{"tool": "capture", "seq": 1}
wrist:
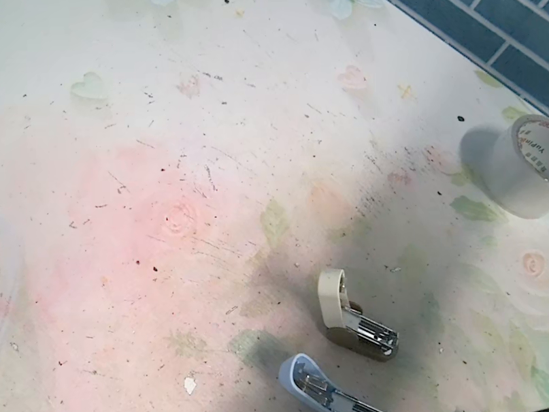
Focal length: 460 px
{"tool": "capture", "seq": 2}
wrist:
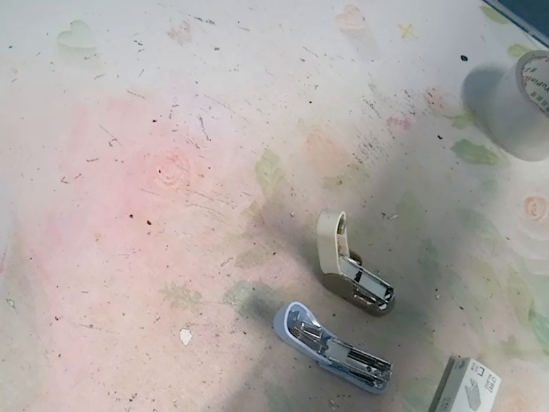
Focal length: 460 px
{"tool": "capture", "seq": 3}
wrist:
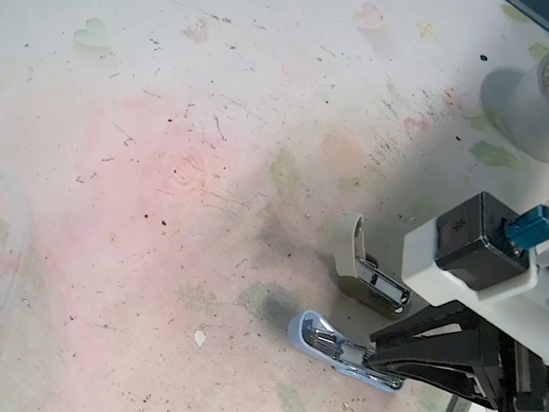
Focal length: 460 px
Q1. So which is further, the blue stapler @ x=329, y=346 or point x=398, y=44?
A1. point x=398, y=44

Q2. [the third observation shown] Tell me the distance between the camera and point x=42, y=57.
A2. 16.4 inches

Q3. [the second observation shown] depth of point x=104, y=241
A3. 14.1 inches

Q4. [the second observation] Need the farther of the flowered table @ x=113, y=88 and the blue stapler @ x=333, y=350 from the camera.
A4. the flowered table

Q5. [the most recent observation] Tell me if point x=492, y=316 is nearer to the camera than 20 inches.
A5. yes

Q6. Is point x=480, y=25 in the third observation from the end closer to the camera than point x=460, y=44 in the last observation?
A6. no

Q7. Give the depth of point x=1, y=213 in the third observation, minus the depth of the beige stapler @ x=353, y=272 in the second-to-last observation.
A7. -2.3 inches

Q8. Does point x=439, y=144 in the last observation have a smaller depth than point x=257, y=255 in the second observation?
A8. no

